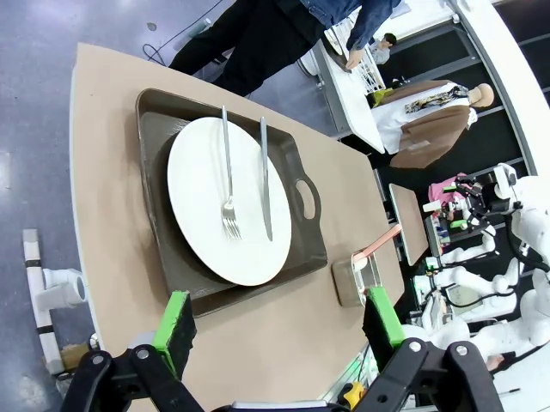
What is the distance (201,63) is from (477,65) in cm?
403.4

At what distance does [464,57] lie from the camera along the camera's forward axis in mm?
3461

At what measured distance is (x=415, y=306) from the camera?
199.0 cm

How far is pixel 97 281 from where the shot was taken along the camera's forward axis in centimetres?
26.9

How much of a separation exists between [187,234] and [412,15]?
16.079ft

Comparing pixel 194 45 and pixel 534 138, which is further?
pixel 534 138

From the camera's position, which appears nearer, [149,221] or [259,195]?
[149,221]

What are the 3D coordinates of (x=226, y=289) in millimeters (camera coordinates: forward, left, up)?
(409, 64, -107)

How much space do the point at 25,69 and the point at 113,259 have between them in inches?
50.03

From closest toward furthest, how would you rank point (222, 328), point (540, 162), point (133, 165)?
point (133, 165), point (222, 328), point (540, 162)

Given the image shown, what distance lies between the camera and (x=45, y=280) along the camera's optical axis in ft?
2.877

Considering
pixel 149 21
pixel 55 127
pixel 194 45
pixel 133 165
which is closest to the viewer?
pixel 133 165

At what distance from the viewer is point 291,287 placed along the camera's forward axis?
0.538 metres

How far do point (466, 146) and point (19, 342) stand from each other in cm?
487.6

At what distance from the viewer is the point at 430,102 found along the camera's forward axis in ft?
5.864

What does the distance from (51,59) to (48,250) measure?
0.853 meters

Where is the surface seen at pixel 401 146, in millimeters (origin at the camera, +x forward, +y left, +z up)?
(1978, -870, 439)

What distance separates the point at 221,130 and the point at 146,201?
180mm

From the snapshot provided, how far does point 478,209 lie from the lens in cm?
64.6

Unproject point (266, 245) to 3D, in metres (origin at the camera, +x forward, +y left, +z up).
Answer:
(0.486, 0.011, -0.054)

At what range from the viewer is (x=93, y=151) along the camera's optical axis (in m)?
0.301

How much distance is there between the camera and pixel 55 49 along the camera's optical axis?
1.051 metres

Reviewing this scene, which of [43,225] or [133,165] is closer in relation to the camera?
[133,165]
